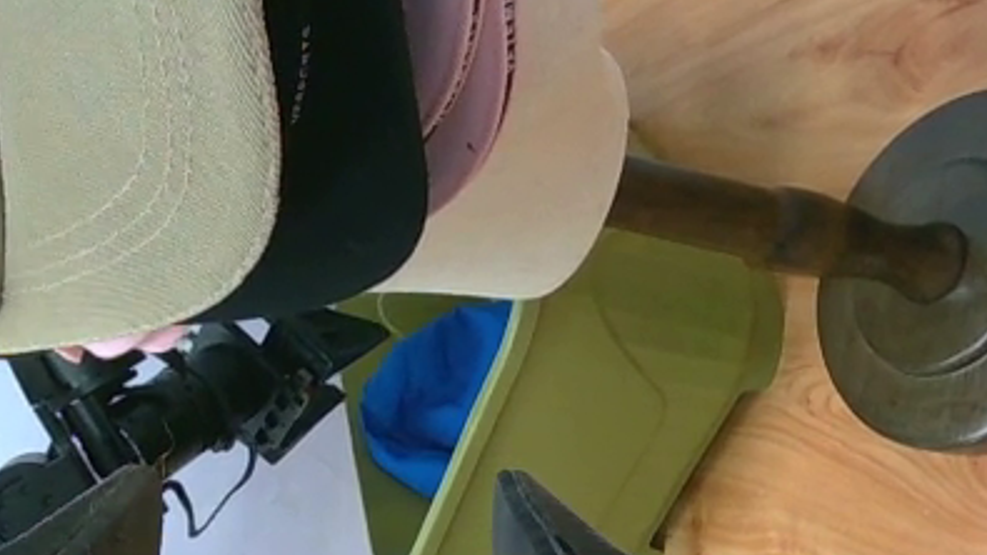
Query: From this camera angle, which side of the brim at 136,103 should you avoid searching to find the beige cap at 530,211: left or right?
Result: left
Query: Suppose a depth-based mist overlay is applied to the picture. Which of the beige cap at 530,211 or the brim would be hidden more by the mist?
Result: the beige cap
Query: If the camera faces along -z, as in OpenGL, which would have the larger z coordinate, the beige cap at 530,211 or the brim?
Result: the brim
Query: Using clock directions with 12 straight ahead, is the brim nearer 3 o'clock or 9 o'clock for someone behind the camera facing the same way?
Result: 9 o'clock
